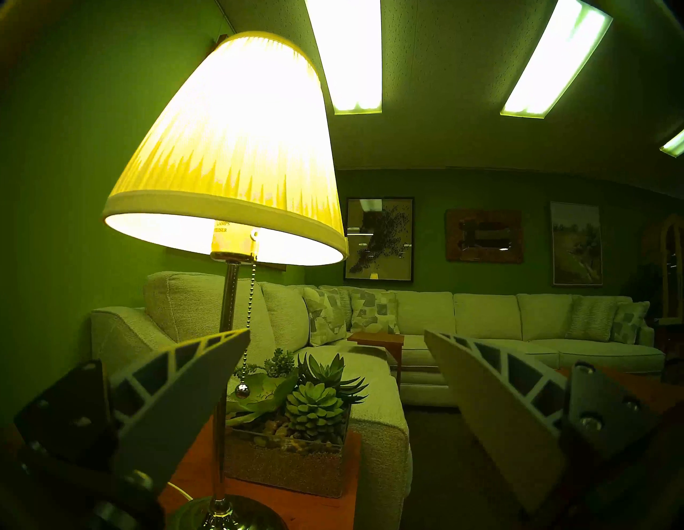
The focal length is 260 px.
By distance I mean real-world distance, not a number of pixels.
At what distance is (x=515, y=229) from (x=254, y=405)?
3.29 metres

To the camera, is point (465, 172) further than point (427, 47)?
Yes

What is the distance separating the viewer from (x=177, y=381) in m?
0.06

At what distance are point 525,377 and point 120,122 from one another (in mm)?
1207

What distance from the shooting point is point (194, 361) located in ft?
0.23

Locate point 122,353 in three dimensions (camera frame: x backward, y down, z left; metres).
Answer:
(-0.645, 0.257, 0.611)

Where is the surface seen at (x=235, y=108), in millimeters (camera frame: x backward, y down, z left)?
(-177, -113, 74)

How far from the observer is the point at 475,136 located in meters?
2.37

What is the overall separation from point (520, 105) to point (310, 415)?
251.8cm

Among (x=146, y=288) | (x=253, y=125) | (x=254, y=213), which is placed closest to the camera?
(x=254, y=213)

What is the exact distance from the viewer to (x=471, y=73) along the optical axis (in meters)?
1.63

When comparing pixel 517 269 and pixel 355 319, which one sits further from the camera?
pixel 517 269

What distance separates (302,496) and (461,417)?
1940mm

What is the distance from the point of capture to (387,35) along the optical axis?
1.43 meters

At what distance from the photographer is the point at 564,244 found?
2.67 m

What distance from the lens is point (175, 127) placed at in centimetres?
16.6

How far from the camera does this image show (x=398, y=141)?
2571 millimetres
